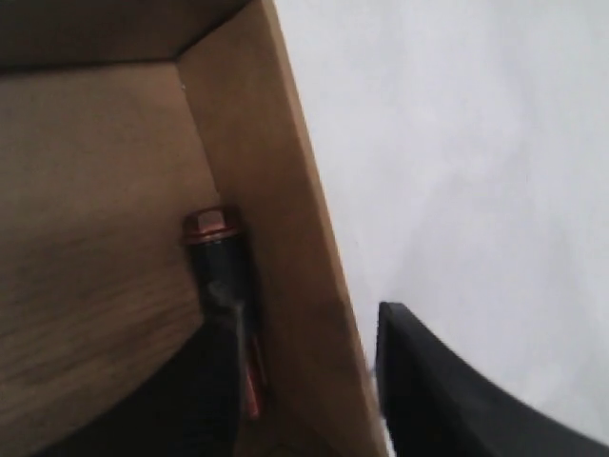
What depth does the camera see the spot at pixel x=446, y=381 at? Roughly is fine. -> Approximately 8cm.
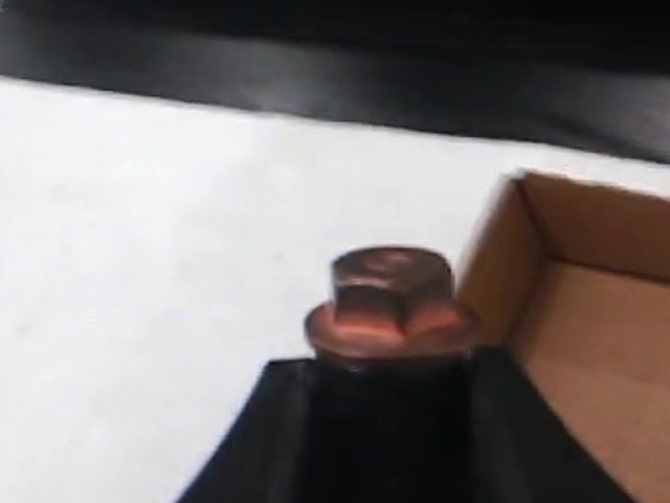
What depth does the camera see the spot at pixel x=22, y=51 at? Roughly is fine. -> Approximately 63cm.
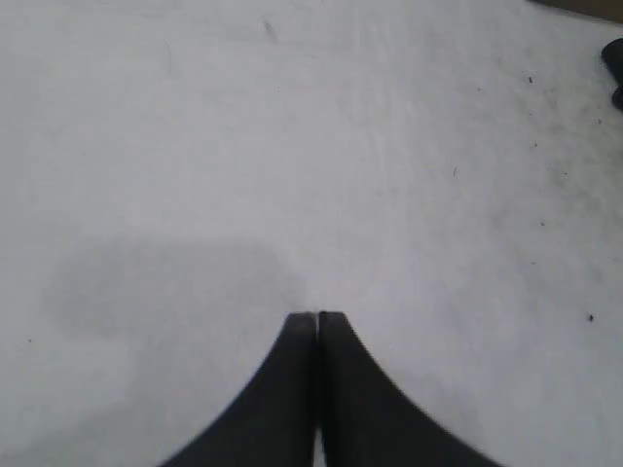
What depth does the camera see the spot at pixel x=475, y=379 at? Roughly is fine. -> Approximately 19cm.
